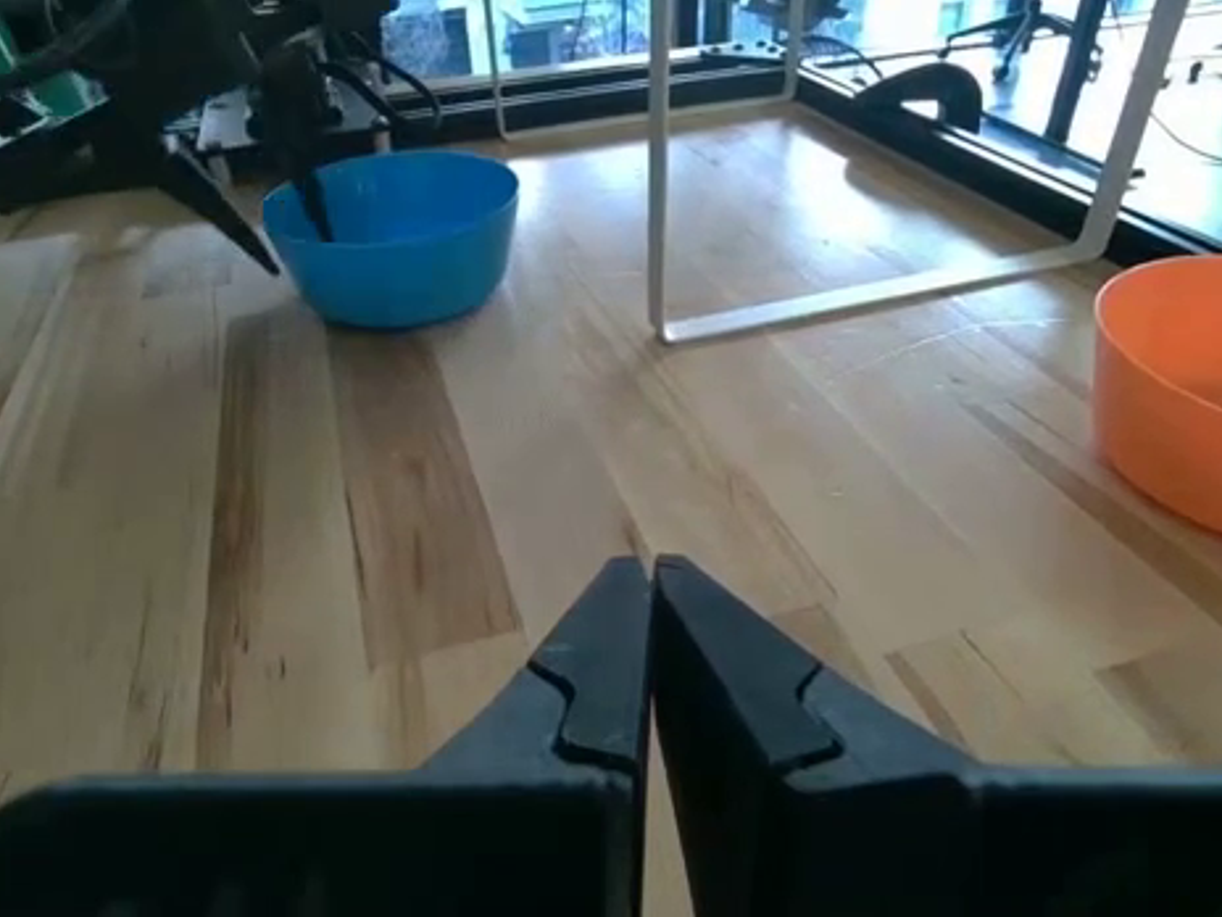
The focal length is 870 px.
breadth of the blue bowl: 0.100 m
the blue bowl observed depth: 0.365 m
